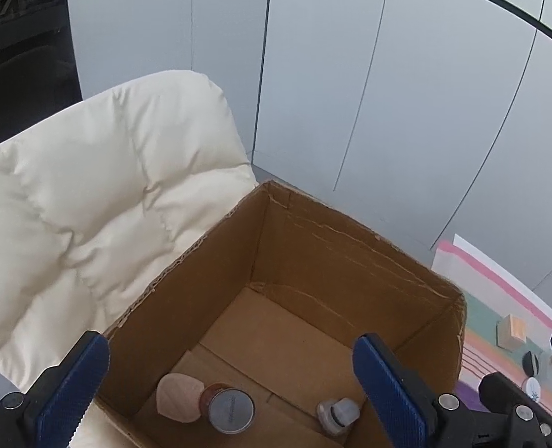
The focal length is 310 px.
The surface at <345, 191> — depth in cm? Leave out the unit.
125.3

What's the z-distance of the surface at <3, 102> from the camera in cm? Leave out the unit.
43.7

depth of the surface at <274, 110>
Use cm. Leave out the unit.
124.0

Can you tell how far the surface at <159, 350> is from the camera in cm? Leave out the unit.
30.4

